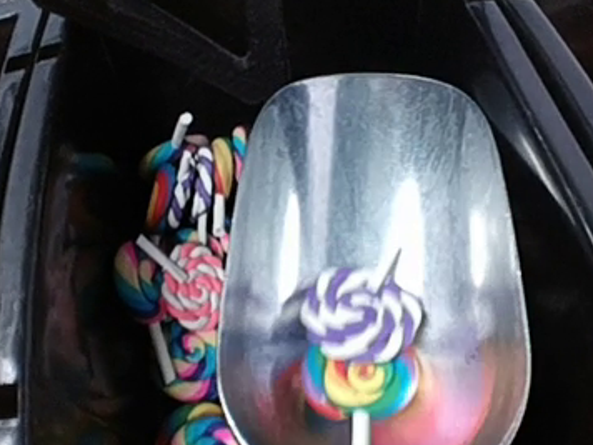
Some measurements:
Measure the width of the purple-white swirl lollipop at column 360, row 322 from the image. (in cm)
2.4 cm

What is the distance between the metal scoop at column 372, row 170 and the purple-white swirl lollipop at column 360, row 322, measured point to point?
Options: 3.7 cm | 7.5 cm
3.7 cm

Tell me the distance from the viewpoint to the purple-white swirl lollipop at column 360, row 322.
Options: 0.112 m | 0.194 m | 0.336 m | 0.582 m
0.112 m

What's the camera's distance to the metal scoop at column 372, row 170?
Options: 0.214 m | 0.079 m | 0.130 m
0.130 m

